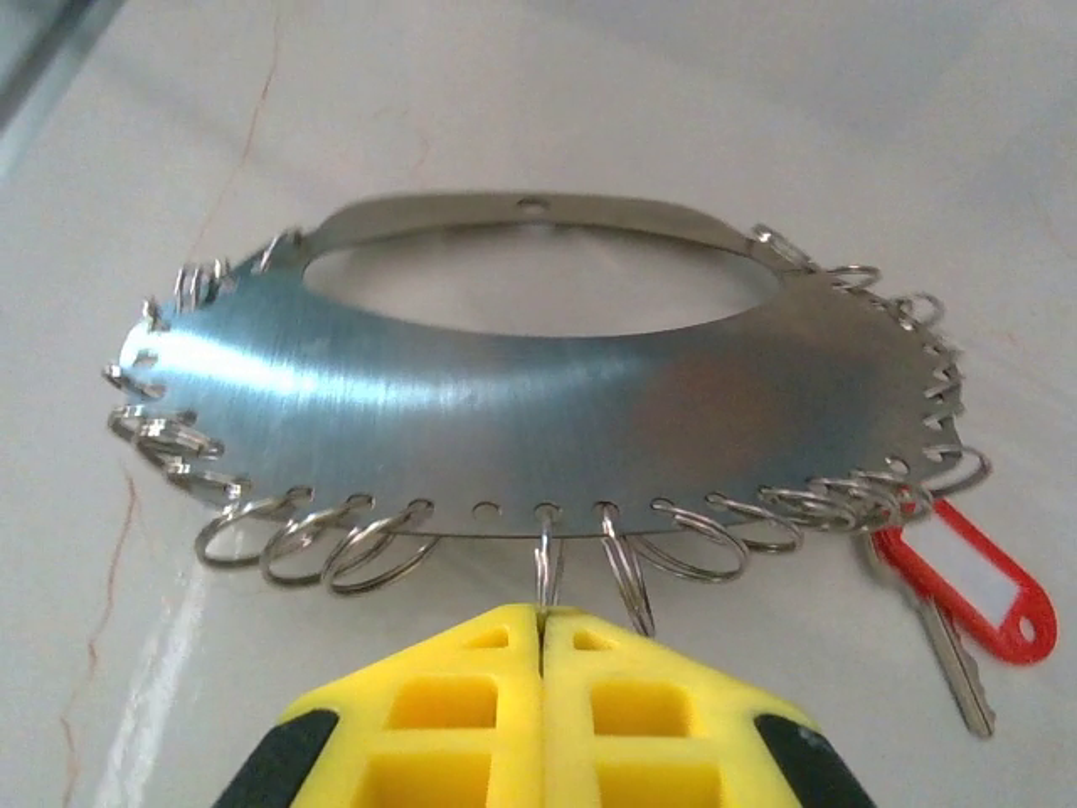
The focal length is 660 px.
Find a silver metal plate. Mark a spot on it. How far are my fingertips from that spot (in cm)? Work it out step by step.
Where the fingertips would meet: pixel (544, 640), depth ≈ 9.4 cm
Silver metal plate: pixel (339, 399), depth ≈ 12.0 cm
Forward = object depth - fingertip depth = 12.0 - 9.4 = 2.6 cm
Right of the fingertips ≈ -3.7 cm
Down from the fingertips ≈ -3.4 cm
Total distance = sqrt(forward^2 + right^2 + down^2) = sqrt(2.6^2 + (-3.7)^2 + (-3.4)^2) = 5.7 cm
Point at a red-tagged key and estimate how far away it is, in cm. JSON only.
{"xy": [944, 556], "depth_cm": 15.1}
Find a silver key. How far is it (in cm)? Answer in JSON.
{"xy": [960, 665], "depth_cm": 14.6}
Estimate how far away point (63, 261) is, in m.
0.17
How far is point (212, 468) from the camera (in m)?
0.11
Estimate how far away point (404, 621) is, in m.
0.14
